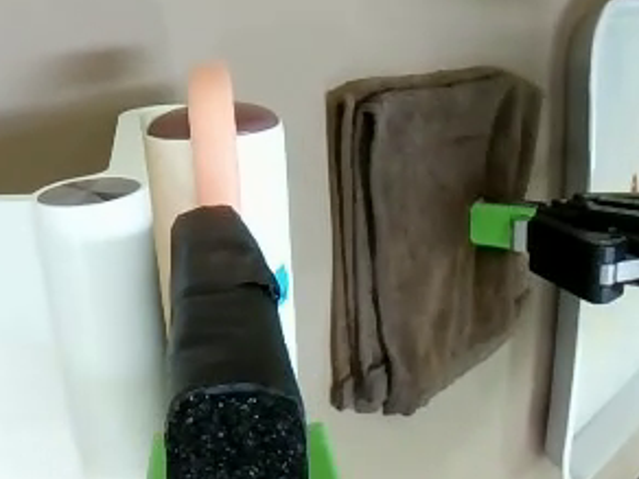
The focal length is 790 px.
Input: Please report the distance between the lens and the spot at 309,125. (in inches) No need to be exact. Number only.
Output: 13
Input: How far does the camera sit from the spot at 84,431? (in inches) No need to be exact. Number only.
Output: 7
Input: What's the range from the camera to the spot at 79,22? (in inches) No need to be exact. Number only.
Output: 10
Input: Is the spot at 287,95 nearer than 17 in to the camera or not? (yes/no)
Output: yes
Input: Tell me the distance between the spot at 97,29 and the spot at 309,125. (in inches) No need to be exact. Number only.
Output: 4
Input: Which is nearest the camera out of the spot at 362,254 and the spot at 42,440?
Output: spot at 42,440
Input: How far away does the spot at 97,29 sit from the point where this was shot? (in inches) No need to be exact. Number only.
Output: 10
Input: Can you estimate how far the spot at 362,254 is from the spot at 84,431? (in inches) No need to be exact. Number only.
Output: 8
